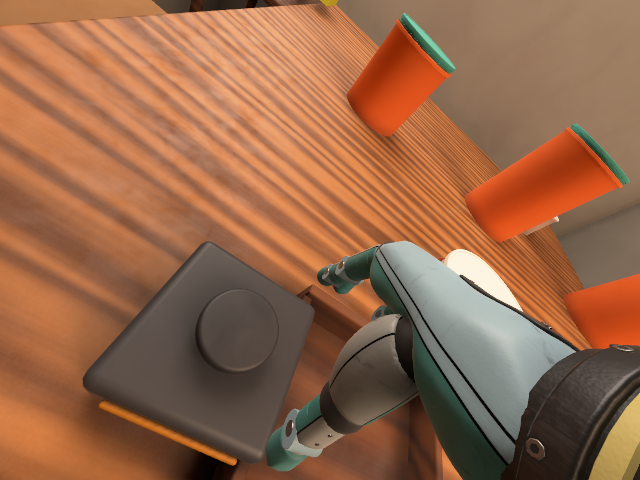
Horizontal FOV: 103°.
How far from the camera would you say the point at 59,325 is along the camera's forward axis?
223 millimetres

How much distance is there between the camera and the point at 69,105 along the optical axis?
32.4 cm

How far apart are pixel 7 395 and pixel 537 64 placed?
2.458m

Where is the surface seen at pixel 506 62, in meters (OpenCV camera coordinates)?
(1.195, -1.137, 1.646)

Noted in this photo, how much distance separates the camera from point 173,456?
22.2 centimetres

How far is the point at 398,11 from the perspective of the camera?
1.631m

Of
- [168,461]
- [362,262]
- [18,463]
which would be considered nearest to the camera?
[362,262]

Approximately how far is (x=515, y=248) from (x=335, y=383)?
50.98 inches

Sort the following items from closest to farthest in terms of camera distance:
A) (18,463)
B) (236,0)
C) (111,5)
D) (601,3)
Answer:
1. (18,463)
2. (111,5)
3. (601,3)
4. (236,0)

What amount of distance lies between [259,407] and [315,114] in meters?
0.668

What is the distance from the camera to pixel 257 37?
720 millimetres

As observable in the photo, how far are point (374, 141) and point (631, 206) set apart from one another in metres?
2.516

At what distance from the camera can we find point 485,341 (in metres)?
0.067

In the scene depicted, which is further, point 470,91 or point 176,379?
point 470,91

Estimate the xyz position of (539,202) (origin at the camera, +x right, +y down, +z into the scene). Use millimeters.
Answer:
(726, -124, 850)

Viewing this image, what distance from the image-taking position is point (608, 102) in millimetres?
1634

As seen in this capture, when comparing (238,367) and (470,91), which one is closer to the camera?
(238,367)

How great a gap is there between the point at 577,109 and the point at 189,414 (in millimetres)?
2549

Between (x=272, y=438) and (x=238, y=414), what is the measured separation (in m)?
0.090

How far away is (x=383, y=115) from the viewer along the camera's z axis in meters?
0.819

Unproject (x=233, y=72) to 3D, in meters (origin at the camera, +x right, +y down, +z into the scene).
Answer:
(-0.191, -0.369, 0.566)

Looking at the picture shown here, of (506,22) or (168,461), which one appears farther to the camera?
(506,22)

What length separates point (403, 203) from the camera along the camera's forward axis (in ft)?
2.342
